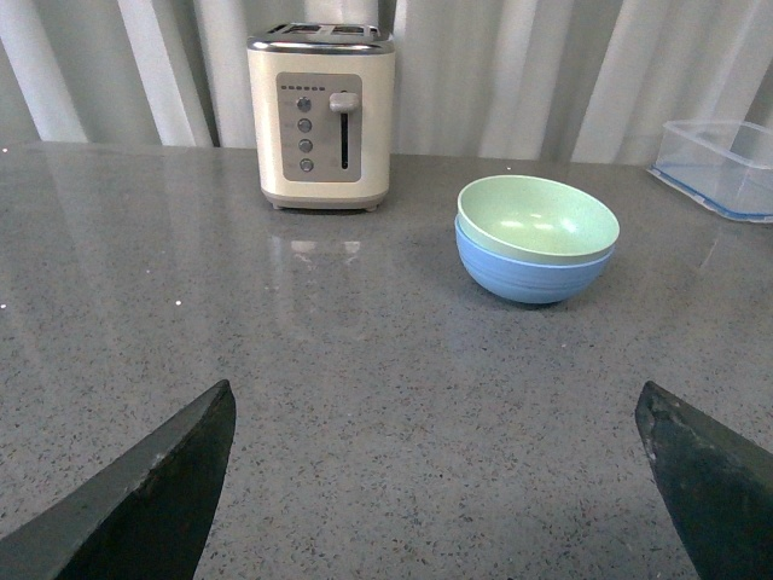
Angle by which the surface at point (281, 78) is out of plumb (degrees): 4
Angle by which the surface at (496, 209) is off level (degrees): 70
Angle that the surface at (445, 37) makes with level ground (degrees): 87
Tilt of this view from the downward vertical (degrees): 58
